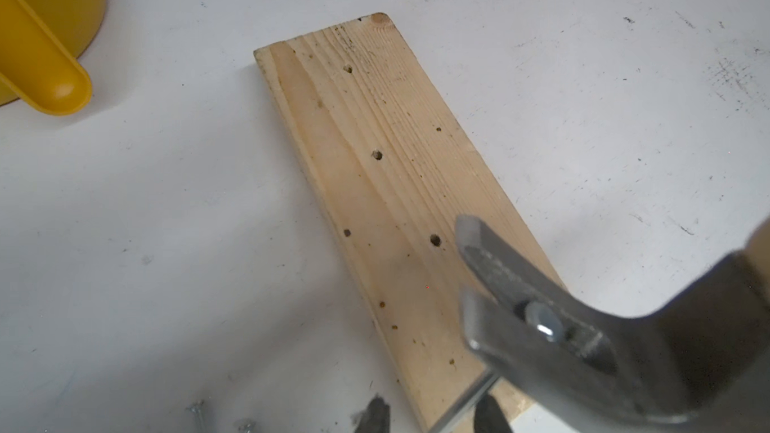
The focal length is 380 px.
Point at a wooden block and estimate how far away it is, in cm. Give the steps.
Pixel: (397, 171)
Opposite edges: (338, 242), (490, 173)
Apparent span = sqrt((490 - 338)^2 + (242 - 173)^2) = 167 px
True span: about 7.8 cm
Distance from the camera = focal length * true span / apparent span = 380 * 7.8 / 167 = 17.7 cm
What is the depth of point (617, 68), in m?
0.289
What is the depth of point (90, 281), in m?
0.179
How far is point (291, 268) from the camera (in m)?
0.193
